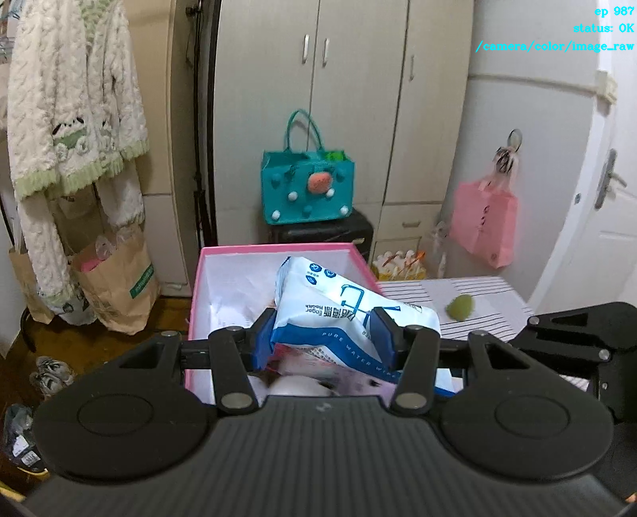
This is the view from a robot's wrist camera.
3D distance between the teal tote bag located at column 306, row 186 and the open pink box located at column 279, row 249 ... 56 centimeters
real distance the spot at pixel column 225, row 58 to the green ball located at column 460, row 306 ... 97 centimeters
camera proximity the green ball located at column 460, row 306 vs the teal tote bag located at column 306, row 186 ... the green ball
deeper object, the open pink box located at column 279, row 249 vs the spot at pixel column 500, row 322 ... the spot at pixel column 500, row 322
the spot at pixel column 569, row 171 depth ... 67 centimeters
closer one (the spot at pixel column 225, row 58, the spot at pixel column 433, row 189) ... the spot at pixel column 225, row 58
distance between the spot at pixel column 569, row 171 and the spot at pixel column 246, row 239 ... 121 centimeters
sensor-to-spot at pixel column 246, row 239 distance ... 116 centimeters
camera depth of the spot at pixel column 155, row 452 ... 4 centimeters
